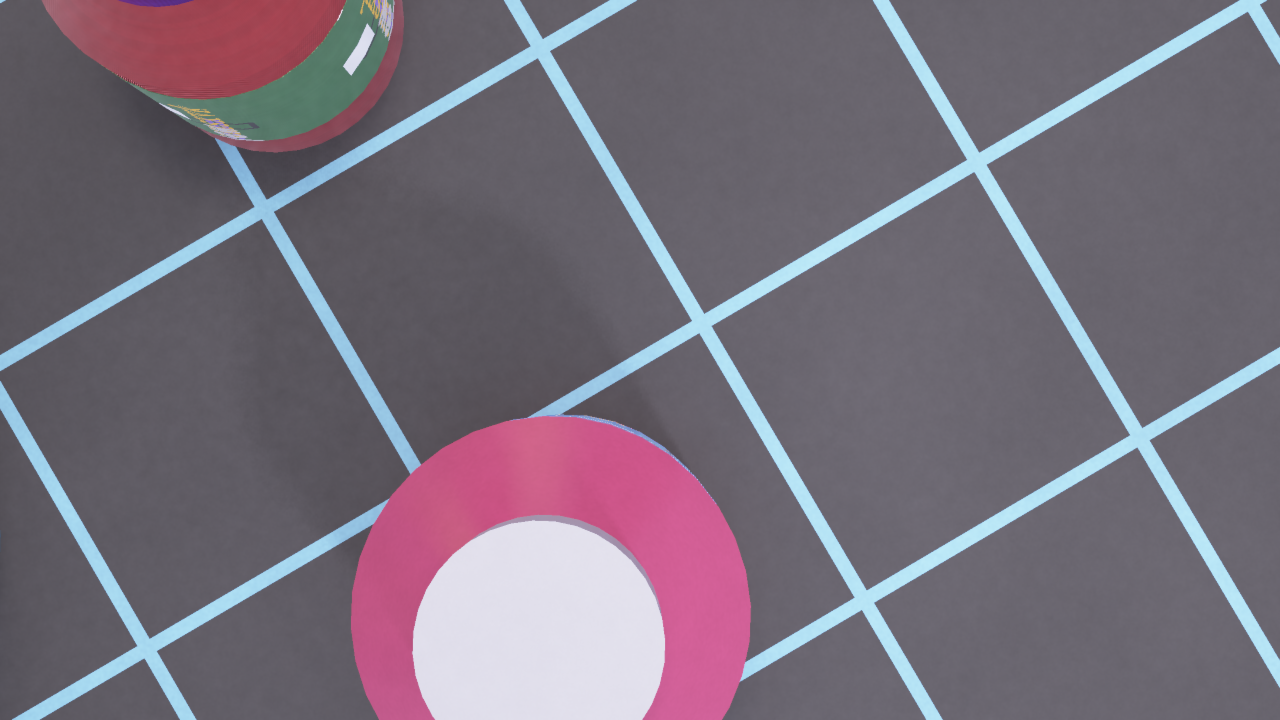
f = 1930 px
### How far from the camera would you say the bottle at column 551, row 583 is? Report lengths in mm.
229

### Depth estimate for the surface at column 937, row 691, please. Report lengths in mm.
340

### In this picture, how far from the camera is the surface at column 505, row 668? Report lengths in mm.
229

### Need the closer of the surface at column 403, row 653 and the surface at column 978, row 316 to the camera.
surface at column 403, row 653

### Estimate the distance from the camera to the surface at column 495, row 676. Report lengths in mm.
228

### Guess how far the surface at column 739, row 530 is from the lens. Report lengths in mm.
340

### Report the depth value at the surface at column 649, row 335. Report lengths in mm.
341

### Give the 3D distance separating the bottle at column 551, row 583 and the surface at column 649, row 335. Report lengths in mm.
117

